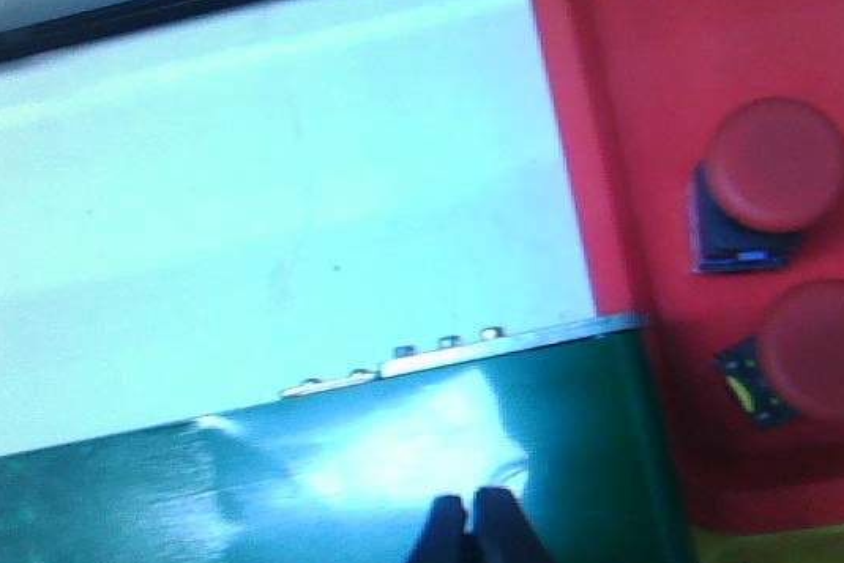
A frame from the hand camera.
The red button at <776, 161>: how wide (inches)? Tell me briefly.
Best guess: 1.5 inches.

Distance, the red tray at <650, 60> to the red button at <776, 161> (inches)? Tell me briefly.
About 4.2 inches, straight-line.

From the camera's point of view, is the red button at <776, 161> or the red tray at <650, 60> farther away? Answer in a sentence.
The red tray is more distant.

